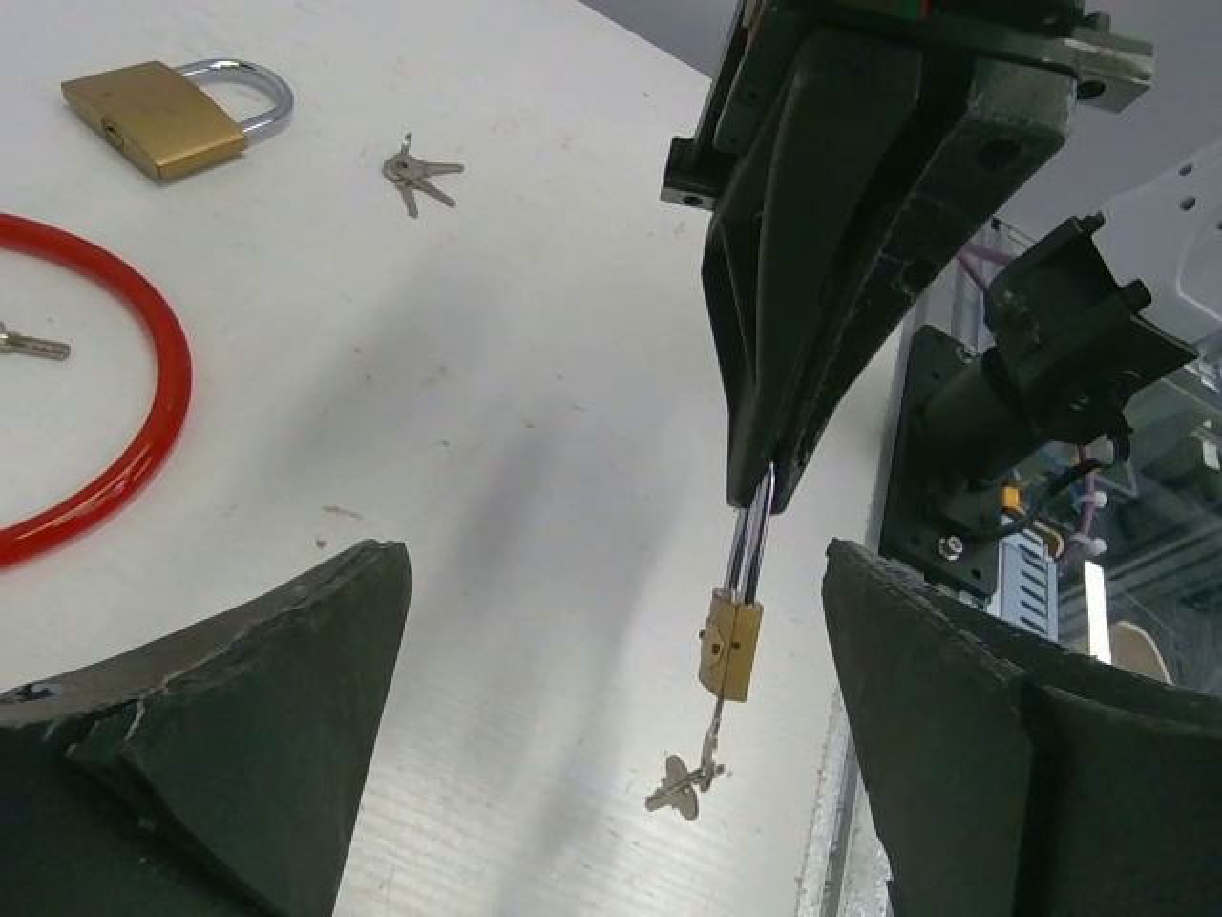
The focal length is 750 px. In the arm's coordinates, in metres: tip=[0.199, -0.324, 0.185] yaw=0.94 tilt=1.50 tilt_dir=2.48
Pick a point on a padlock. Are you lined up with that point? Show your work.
Padlock: at (149, 109)
Where the gripper would land if lowered straight down: (466, 757)
Gap right in the picture: about -0.197 m
Gap up in the picture: about 0.280 m
Picture right, in the arm's axes = (cos(yaw), sin(yaw)) = (cos(0.94), sin(0.94)) = (0.590, 0.808)
Picture up, in the arm's axes = (-sin(yaw), cos(yaw)) = (-0.808, 0.590)
Move = gap right * picture right + gap up * picture up = -0.197 * (0.590, 0.808) + 0.280 * (-0.808, 0.590) = (-0.342, 0.006) m
Target = tip + move = (0.199, -0.324) + (-0.342, 0.006) = (-0.143, -0.318) m
Distance to move = sqrt((-0.342)^2 + 0.006^2) = 0.342 m
Lined up (within 0.02 m)? 0.342 >= 0.02, so no
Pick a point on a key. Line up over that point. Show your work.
Key: at (14, 342)
Where the gripper would land if lowered straight down: (466, 757)
Gap right in the picture: about -0.199 m
Gap up in the picture: about 0.136 m
Picture right, in the arm's axes = (cos(yaw), sin(yaw)) = (cos(0.94), sin(0.94)) = (0.590, 0.808)
Picture up, in the arm's axes = (-sin(yaw), cos(yaw)) = (-0.808, 0.590)
Move = gap right * picture right + gap up * picture up = -0.199 * (0.590, 0.808) + 0.136 * (-0.808, 0.590) = (-0.227, -0.081) m
Target = tip + move = (0.199, -0.324) + (-0.227, -0.081) = (-0.028, -0.405) m
Distance to move = sqrt((-0.227)^2 + (-0.081)^2) = 0.241 m
Already lined up (within 0.02 m)? 0.241 >= 0.02, so no
